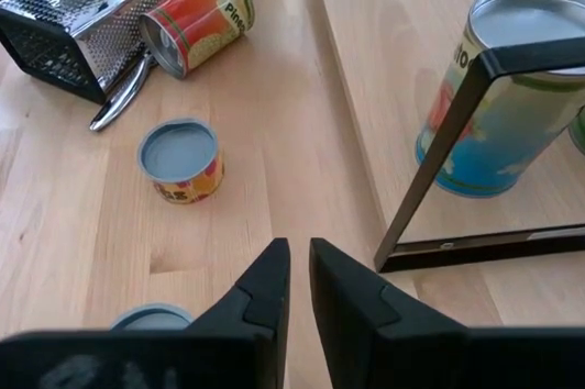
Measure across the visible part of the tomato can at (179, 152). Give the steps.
Physical size ≈ 7.2 cm
Opposite edges: (161, 125), (208, 195)
Size in the image = √((208 - 161)² + (195 - 125)²) = 84 px
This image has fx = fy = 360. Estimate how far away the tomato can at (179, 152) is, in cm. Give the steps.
Distance = focal length × physical size / size in the image = 360 × 7.2 / 84 = 30.9 cm
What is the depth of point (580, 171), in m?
0.229
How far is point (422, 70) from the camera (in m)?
0.287
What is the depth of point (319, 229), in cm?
27.5
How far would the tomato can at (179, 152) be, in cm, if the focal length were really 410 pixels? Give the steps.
Distance = focal length × physical size / size in the image = 410 × 7.2 / 84 = 35.1 cm
